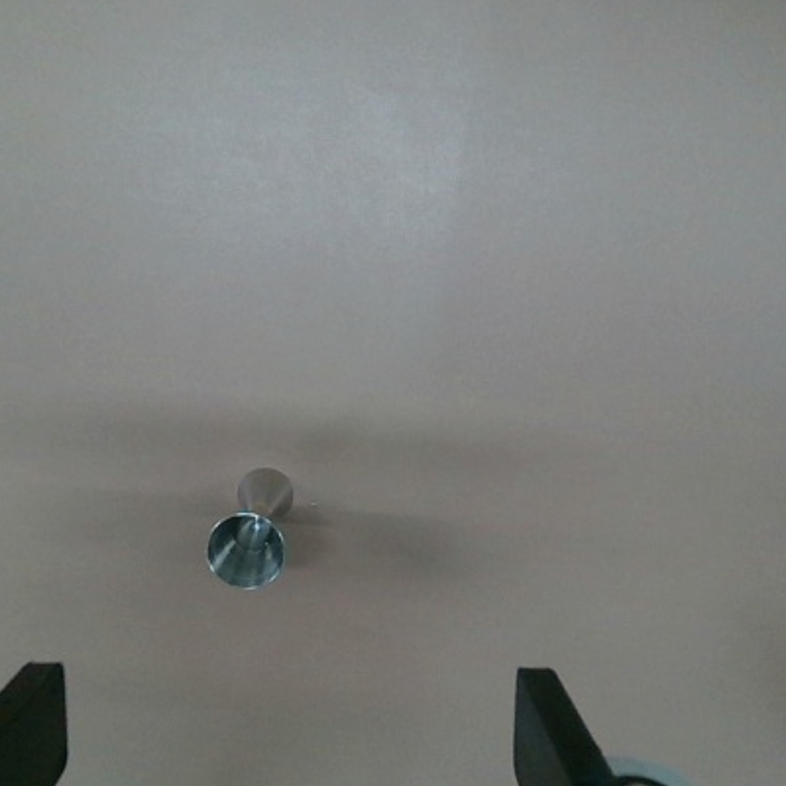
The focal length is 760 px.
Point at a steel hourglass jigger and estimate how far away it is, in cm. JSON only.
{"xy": [246, 541], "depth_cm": 46.4}
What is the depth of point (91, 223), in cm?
53.7
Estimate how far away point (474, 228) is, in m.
0.54
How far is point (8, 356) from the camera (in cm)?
55.1
